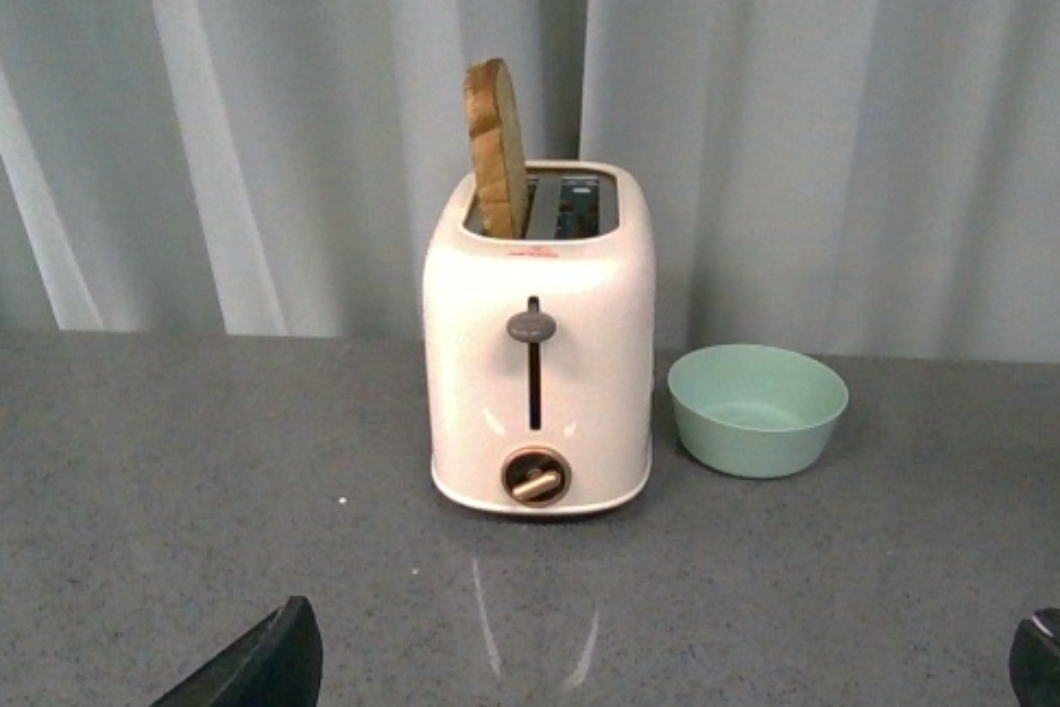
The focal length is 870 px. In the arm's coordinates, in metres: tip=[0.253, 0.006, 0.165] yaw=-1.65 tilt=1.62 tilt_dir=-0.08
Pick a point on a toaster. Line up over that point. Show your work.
Toaster: pixel (535, 319)
Going straight down, the gripper lands: below the image
Gap right in the image ≈ -0.028 m
Gap up in the image ≈ 0.334 m
Image right, in the arm's axes = (cos(yaw), sin(yaw)) = (cos(-1.65), sin(-1.65)) = (-0.079, -0.997)
Image up, in the arm's axes = (-sin(yaw), cos(yaw)) = (0.997, -0.079)
Move = gap right * image right + gap up * image up = -0.028 * (-0.079, -0.997) + 0.334 * (0.997, -0.079) = (0.335, 0.002) m
New position = tip + move = (0.253, 0.006) + (0.335, 0.002) = (0.588, 0.008) m
Distance to move = sqrt(0.335^2 + 0.002^2) = 0.335 m
Lined up to begin with (within 0.02 m)? 0.335 >= 0.02, so no
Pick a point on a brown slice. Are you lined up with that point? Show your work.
Brown slice: pixel (491, 116)
Going straight down, the gripper lands: below the image
Gap right in the image ≈ -0.057 m
Gap up in the image ≈ 0.427 m
Image right, in the arm's axes = (cos(yaw), sin(yaw)) = (cos(-1.65), sin(-1.65)) = (-0.079, -0.997)
Image up, in the arm's axes = (-sin(yaw), cos(yaw)) = (0.997, -0.079)
Move = gap right * image right + gap up * image up = -0.057 * (-0.079, -0.997) + 0.427 * (0.997, -0.079) = (0.430, 0.023) m
New position = tip + move = (0.253, 0.006) + (0.430, 0.023) = (0.683, 0.029) m
Distance to move = sqrt(0.430^2 + 0.023^2) = 0.431 m
Lined up (within 0.02 m)? 0.431 >= 0.02, so no
